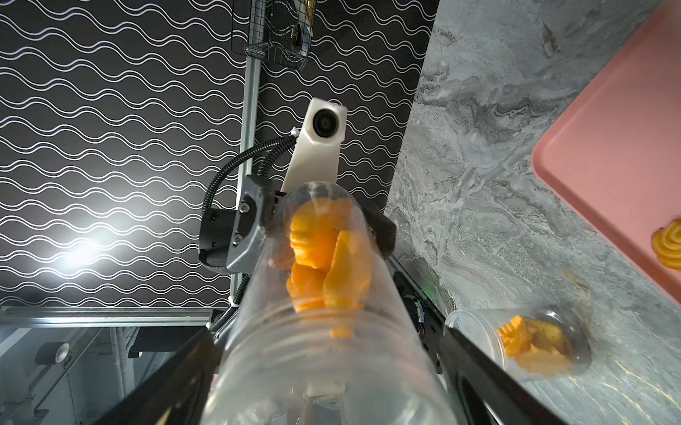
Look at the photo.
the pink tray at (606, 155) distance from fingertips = 33.1 cm
